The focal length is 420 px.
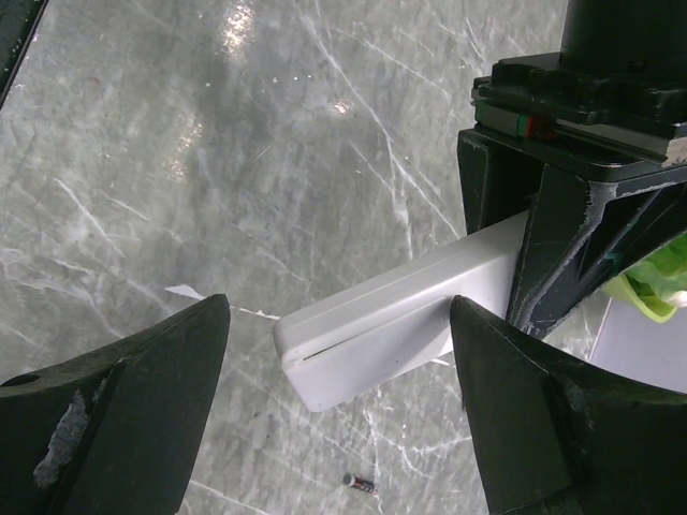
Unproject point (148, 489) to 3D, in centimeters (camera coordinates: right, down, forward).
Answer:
(-4.5, 5.2, 9.3)

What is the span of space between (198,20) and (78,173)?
11.0 cm

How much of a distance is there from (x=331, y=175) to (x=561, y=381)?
0.255 m

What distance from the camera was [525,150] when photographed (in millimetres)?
131

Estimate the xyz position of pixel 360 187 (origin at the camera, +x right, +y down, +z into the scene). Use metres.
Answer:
(0.007, -0.053, 0.327)

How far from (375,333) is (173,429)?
2.62 inches

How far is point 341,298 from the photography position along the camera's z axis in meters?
0.149

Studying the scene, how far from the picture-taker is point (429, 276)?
0.146 m

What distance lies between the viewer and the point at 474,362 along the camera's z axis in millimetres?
117

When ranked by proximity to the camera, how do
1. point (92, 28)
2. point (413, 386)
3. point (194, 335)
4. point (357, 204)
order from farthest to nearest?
point (413, 386) → point (357, 204) → point (92, 28) → point (194, 335)

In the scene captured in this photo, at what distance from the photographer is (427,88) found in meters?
0.349

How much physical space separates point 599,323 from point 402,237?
1.398ft

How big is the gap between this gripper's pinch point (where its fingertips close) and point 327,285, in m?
0.178

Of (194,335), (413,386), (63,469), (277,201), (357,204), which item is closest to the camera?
(63,469)

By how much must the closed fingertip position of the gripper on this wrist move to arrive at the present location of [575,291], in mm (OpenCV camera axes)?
(87, -5, 4)

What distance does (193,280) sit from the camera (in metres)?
0.267

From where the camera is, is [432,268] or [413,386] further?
[413,386]

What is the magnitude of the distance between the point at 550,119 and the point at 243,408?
270 mm

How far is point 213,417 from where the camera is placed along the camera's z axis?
0.954 feet

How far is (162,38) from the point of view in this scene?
0.233 meters

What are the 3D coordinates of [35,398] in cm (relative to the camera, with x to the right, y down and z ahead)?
(-4.7, 2.1, 6.2)

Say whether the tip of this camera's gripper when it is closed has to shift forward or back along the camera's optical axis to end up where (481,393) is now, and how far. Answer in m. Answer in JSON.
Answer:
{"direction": "back", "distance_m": 0.038}

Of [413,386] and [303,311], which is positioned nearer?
[303,311]

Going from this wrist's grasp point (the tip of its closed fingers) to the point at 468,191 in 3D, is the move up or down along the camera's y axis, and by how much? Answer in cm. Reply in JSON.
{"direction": "up", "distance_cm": 4.4}

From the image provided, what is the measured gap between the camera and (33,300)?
0.724ft

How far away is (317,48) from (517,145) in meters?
0.201

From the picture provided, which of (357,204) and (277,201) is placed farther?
(357,204)
